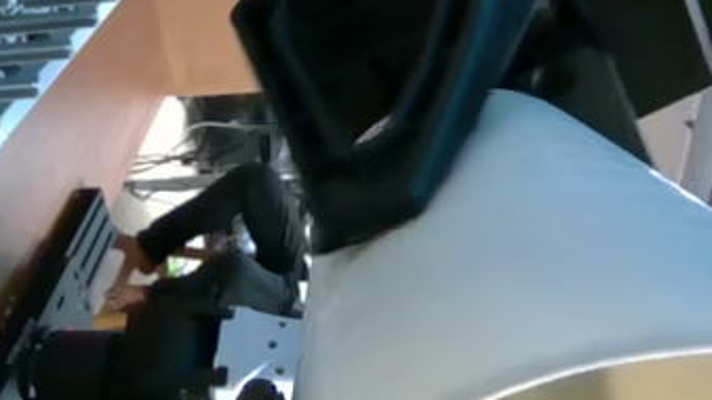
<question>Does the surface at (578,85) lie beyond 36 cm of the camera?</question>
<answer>No.</answer>
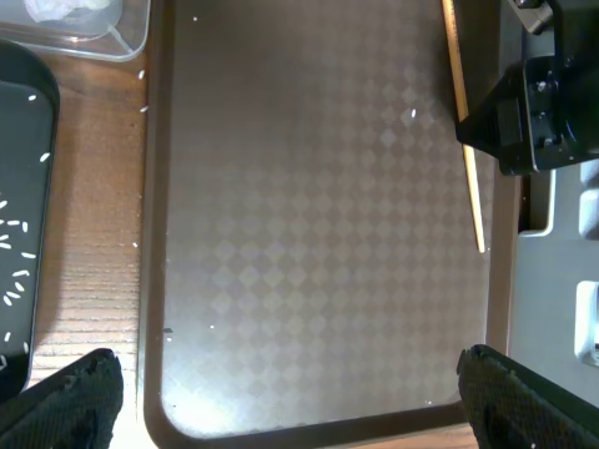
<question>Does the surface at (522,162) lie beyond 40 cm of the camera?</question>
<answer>No.</answer>
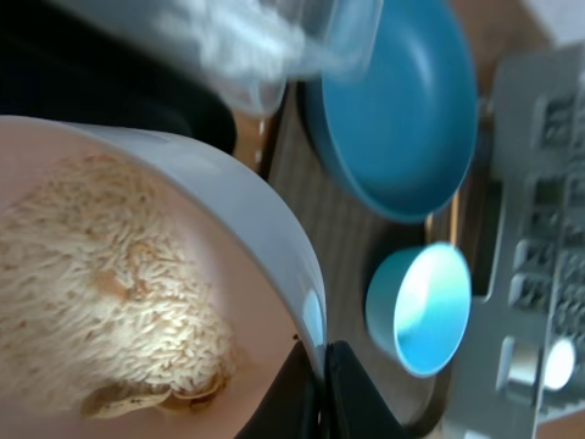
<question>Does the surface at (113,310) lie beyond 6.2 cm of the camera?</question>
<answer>Yes.</answer>
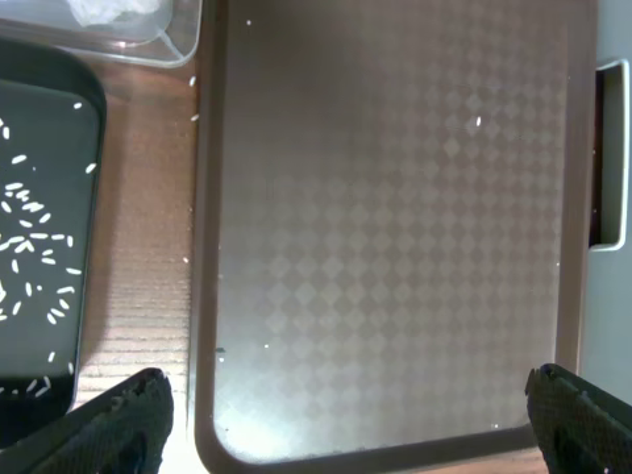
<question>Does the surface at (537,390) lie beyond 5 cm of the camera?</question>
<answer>Yes.</answer>
